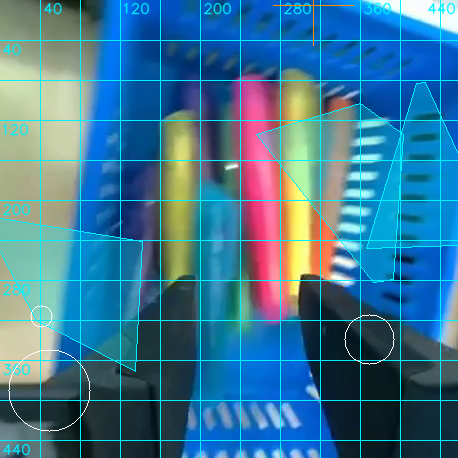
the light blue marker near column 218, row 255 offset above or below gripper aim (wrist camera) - Up: 0.2 cm
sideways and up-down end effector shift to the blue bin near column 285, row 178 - Right: 1.4 cm, up: 2.0 cm
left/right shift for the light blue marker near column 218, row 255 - Left: 1.0 cm
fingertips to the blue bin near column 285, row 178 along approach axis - 4.6 cm
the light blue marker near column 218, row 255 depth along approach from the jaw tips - 2.2 cm
